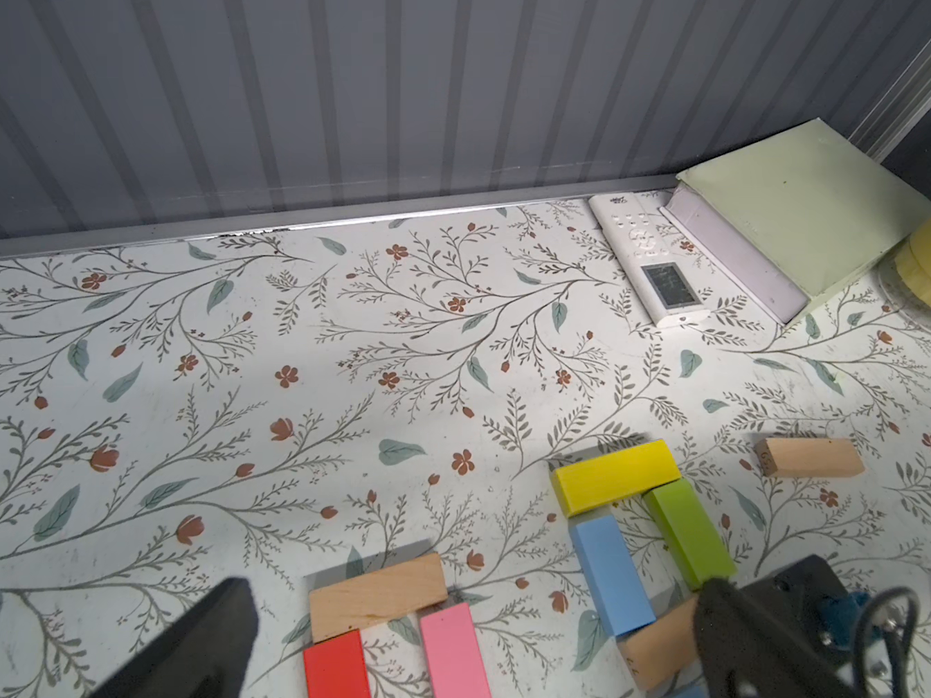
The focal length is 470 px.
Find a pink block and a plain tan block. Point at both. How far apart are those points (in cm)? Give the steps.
Pink block: at (461, 687), depth ≈ 24.5 cm
Plain tan block: at (383, 595), depth ≈ 26.4 cm
Difference across the image ≈ 5.7 cm
Depth difference = 26.4 − 24.5 = 1.9 cm
Distance = √(difference across the image² + depth difference²) = √(5.7² + 1.9²) = 6.0 cm
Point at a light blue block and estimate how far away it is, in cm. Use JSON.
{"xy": [599, 543], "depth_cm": 29.6}
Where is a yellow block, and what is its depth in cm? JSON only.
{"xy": [590, 482], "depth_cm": 31.9}
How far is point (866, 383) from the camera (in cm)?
42.1
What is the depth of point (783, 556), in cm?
32.4
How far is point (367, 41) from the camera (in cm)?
37.2
